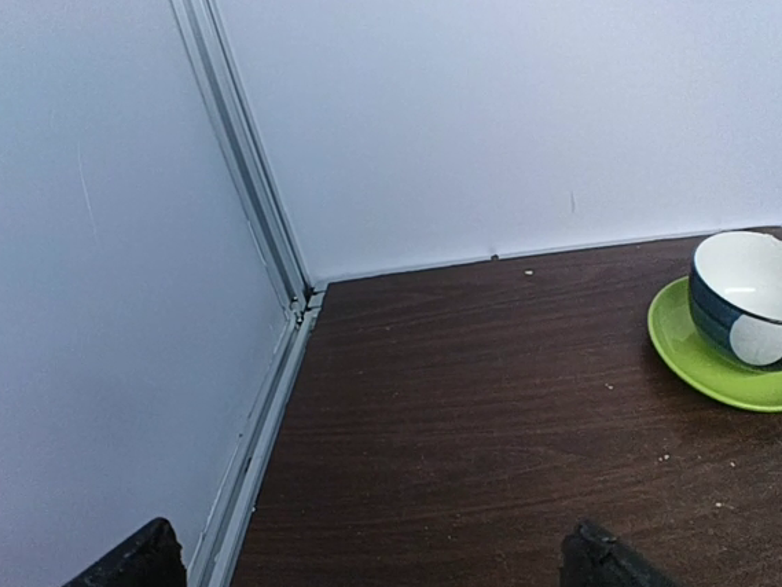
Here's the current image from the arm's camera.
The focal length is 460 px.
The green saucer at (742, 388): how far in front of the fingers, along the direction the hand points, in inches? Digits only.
5.1
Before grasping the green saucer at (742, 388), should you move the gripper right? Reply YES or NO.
YES
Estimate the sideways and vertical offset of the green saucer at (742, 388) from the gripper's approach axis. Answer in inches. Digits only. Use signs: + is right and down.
9.5, 2.0
